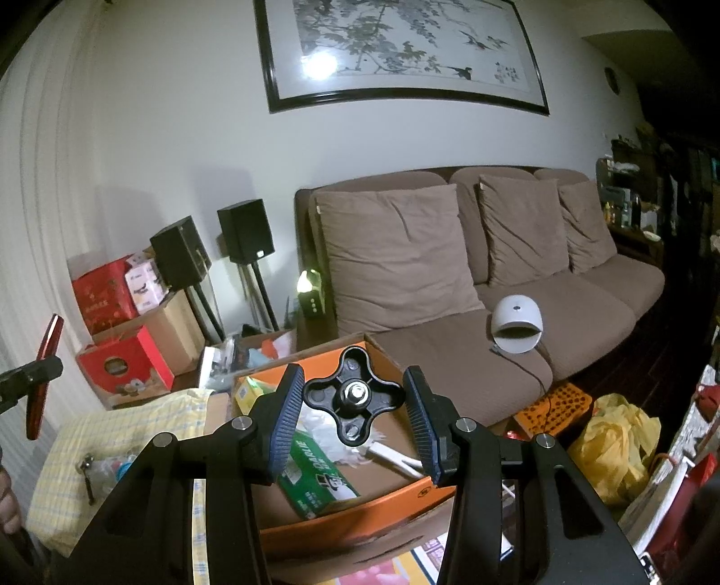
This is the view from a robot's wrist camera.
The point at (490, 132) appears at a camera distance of 1171mm.
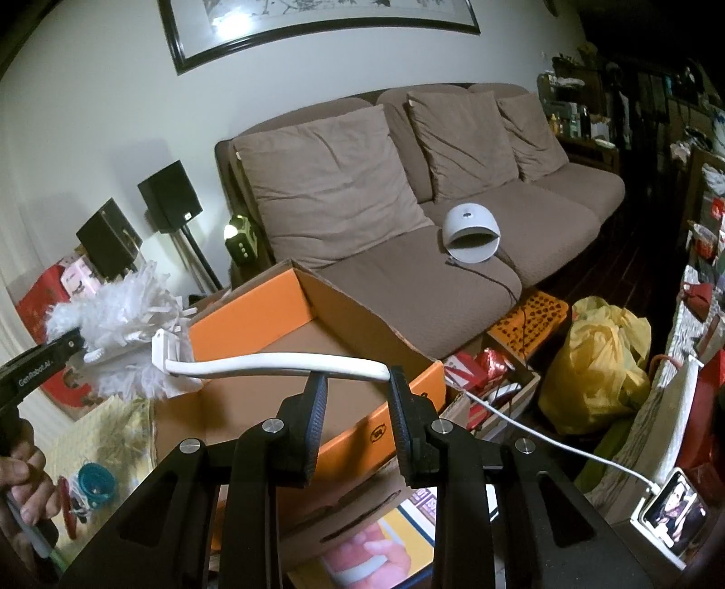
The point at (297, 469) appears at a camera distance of 64mm.
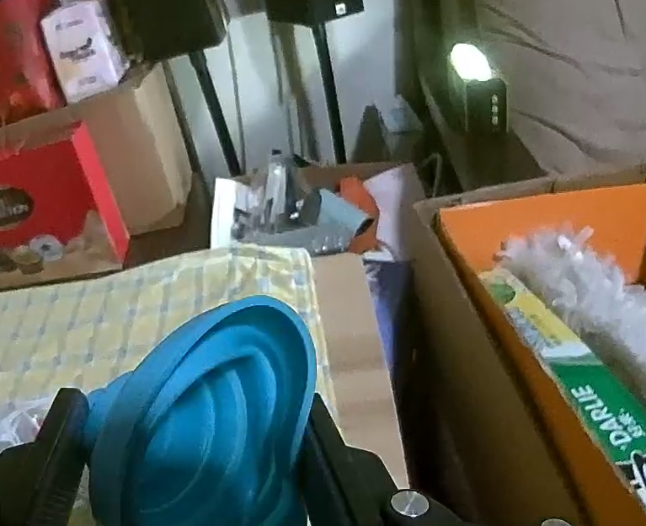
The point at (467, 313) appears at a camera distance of 304mm.
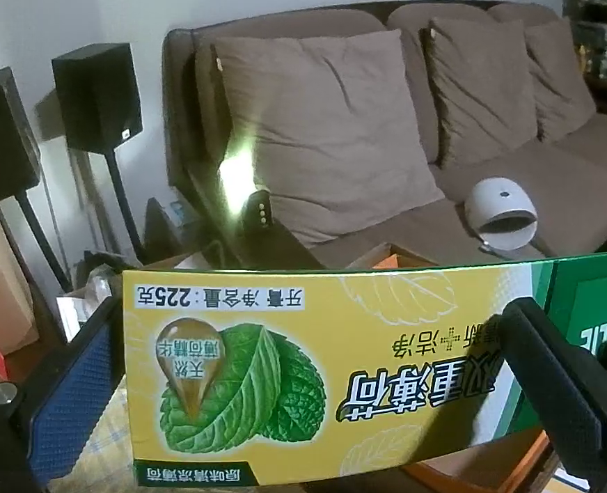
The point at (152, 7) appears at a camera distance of 945mm.
